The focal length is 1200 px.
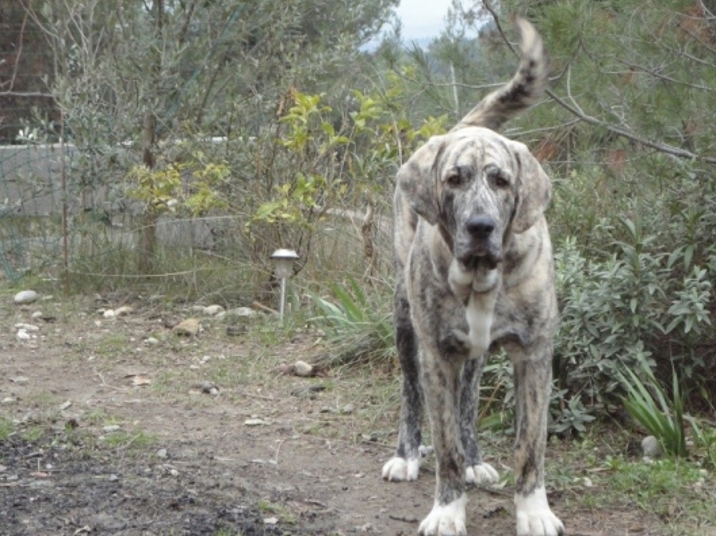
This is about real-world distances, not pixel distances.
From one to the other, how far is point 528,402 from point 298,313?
3662 millimetres

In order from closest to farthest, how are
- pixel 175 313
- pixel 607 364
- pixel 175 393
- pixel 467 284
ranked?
pixel 467 284 → pixel 607 364 → pixel 175 393 → pixel 175 313

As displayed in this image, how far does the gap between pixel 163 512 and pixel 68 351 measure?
3406 millimetres

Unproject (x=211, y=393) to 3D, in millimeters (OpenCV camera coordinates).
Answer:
(-773, 662, 6333)

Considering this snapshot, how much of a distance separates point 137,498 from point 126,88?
5265 millimetres

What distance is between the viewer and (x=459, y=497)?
4214mm

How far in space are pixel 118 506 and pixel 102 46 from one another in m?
6.10

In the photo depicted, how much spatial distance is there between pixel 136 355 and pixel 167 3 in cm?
300

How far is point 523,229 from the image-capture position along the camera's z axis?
3945 millimetres

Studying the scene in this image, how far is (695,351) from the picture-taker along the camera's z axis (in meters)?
5.36

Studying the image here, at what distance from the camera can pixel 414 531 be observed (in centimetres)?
426

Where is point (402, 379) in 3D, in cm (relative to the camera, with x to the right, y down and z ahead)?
(19, 48, 509)

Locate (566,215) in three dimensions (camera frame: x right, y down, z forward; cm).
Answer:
(111, -28, 635)

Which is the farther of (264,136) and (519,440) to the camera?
(264,136)

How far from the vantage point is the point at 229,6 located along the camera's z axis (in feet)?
28.5

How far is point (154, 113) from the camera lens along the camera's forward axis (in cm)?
868

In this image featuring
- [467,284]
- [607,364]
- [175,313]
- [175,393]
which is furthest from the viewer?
[175,313]

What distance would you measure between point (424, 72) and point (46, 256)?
3.84 metres

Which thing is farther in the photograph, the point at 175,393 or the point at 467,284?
the point at 175,393

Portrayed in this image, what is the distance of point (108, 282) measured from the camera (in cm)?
887

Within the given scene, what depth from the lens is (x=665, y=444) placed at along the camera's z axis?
4816 mm

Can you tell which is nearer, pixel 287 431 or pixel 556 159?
pixel 287 431

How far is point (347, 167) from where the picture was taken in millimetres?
9104
